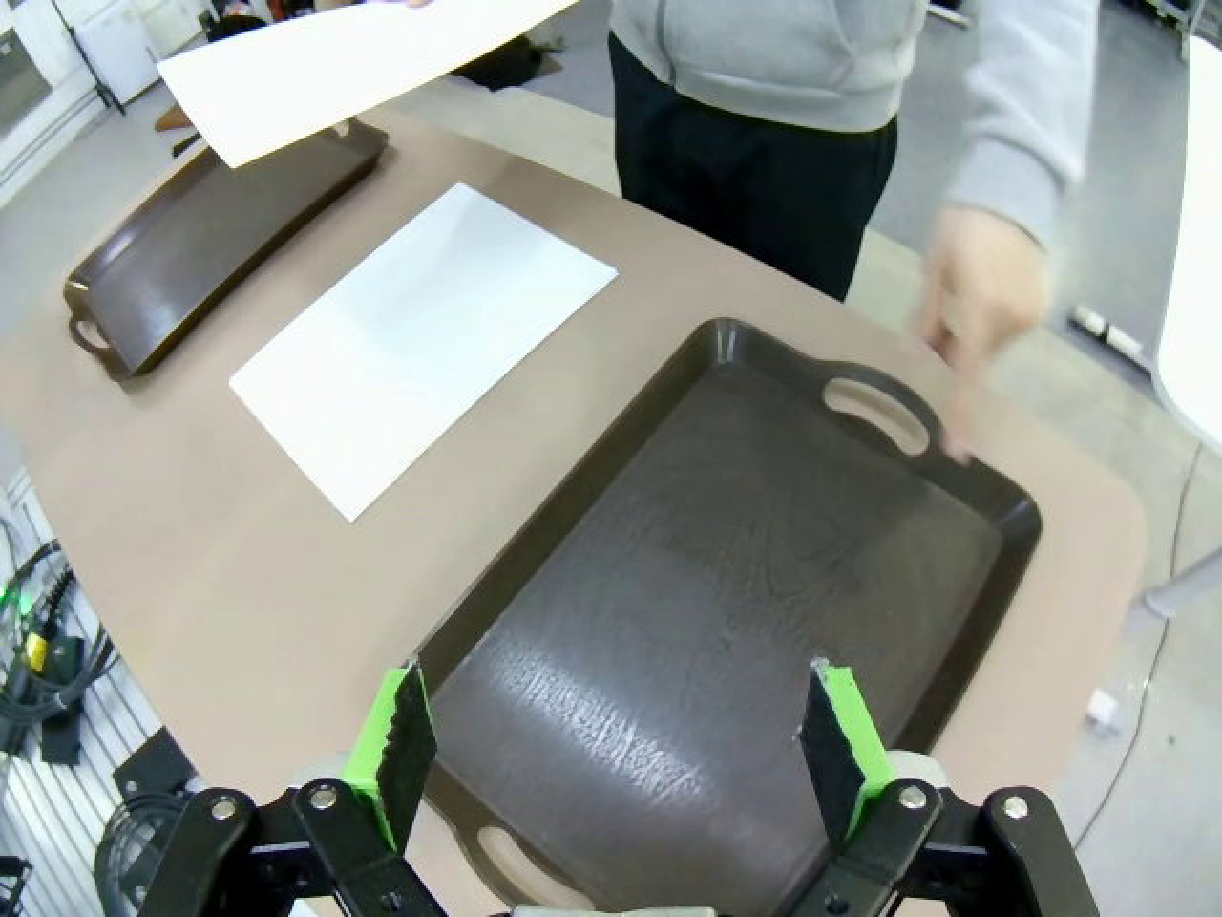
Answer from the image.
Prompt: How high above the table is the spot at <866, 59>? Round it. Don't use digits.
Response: five inches

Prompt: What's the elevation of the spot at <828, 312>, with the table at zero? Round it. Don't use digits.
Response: zero inches

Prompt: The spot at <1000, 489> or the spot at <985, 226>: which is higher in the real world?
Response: the spot at <985, 226>

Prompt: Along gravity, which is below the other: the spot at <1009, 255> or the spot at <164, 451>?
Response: the spot at <164, 451>

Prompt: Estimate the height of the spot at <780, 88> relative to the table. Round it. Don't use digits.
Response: three inches

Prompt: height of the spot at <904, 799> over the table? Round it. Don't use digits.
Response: thirteen inches

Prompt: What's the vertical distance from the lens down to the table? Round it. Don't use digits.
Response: seventeen inches

